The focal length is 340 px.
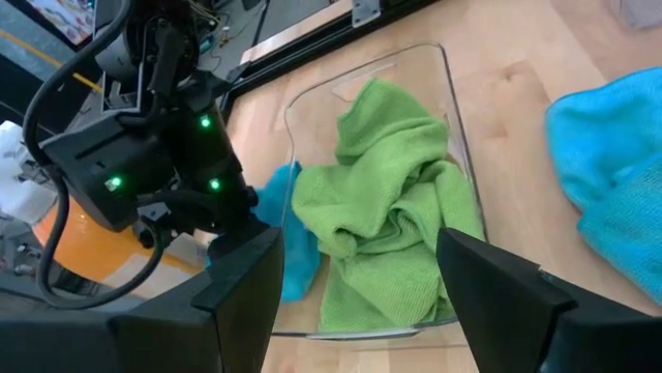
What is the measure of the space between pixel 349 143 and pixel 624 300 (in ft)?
0.809

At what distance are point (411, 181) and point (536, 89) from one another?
190mm

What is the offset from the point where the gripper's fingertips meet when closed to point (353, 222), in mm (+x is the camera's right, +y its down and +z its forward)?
(5, 7, 159)

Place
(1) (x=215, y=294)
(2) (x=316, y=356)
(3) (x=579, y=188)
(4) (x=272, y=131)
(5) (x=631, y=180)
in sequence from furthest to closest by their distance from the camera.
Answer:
(4) (x=272, y=131), (2) (x=316, y=356), (3) (x=579, y=188), (5) (x=631, y=180), (1) (x=215, y=294)

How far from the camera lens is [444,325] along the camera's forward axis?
0.898ft

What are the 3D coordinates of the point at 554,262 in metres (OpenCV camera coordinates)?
(0.172, 0.057, 0.259)

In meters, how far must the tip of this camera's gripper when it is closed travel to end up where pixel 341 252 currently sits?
0.168

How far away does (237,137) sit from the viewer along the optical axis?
61.4 cm

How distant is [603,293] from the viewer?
0.769ft

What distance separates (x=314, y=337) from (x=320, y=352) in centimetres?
1.7

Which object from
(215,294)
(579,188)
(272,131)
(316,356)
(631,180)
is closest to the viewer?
(215,294)

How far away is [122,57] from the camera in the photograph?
23.4 centimetres

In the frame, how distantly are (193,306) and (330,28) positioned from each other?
0.652m

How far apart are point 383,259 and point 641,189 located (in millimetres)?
180

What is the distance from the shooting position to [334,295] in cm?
31.6

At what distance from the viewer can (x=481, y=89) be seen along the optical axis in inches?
15.28

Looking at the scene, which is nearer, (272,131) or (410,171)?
(410,171)

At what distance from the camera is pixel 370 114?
331mm

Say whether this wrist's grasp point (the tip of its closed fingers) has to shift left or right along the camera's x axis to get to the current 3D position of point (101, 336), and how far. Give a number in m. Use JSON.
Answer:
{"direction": "left", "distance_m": 0.035}

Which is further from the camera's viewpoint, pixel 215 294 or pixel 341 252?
pixel 341 252

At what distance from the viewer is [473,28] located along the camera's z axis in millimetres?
452

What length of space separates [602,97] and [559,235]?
4.67 inches

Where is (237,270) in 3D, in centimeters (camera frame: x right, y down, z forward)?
(-2.2, 1.8, 7.5)

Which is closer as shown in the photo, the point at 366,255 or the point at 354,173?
the point at 366,255

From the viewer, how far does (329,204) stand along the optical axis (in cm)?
30.0

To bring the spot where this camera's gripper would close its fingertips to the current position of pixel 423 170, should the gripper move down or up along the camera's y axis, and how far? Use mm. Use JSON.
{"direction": "up", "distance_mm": 36}

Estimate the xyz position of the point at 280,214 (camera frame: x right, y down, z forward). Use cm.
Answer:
(-5.9, 2.8, 37.5)
